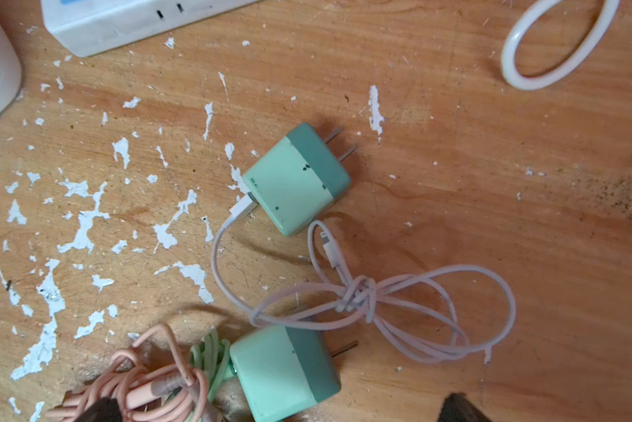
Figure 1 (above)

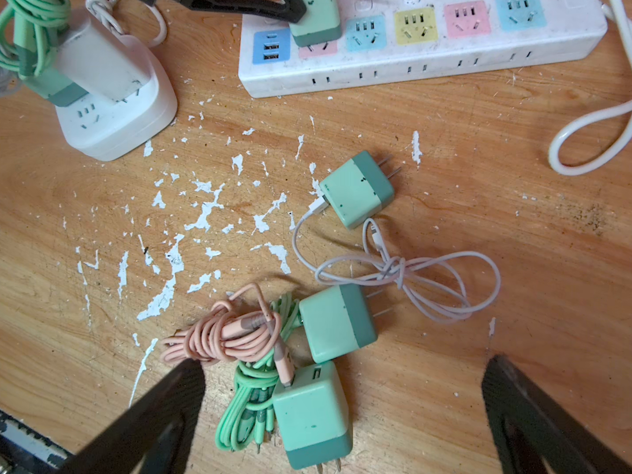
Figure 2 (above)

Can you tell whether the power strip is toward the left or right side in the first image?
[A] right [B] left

B

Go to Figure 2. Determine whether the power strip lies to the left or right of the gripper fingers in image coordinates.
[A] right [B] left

A

